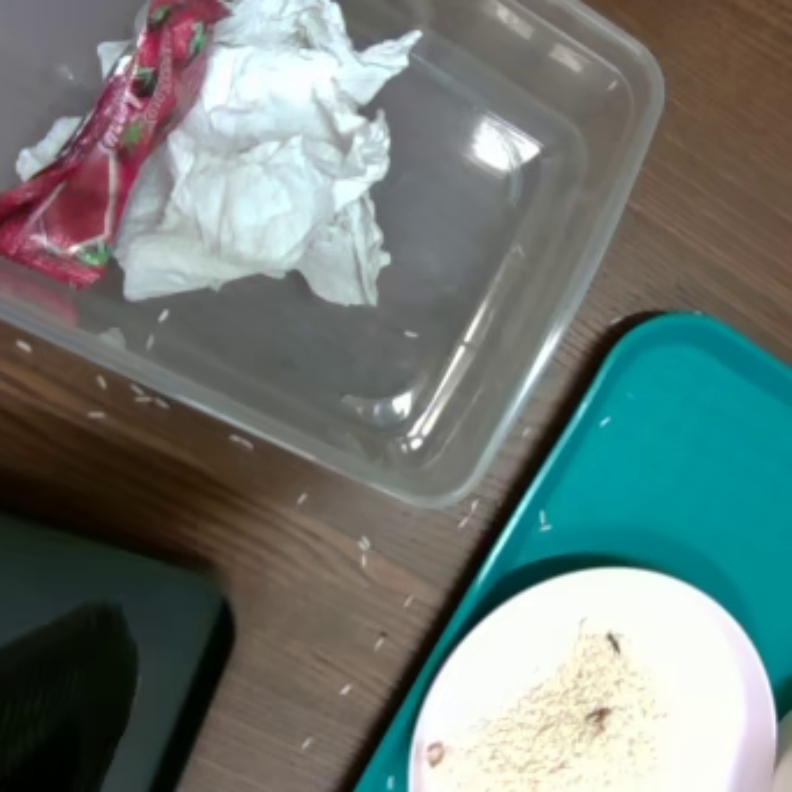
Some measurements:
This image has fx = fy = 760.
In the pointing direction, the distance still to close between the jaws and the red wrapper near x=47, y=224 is 8.6 inches.
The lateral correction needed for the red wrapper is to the left.
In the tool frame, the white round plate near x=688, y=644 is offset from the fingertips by 3.8 inches to the right, 8.7 inches down and 8.4 inches forward.
